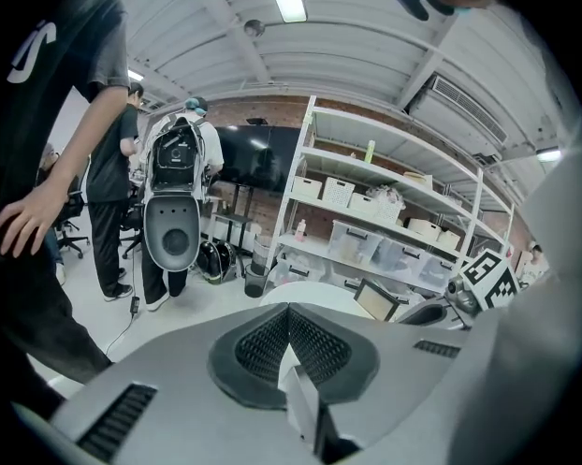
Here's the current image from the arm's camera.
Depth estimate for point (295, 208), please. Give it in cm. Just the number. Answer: 185.3
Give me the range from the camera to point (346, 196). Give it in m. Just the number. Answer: 1.199
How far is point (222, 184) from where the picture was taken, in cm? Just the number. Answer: 205.0
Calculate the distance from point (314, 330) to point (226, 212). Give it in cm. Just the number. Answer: 179.2
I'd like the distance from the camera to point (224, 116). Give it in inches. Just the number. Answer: 74.1
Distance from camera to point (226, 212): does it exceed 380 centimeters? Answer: No.
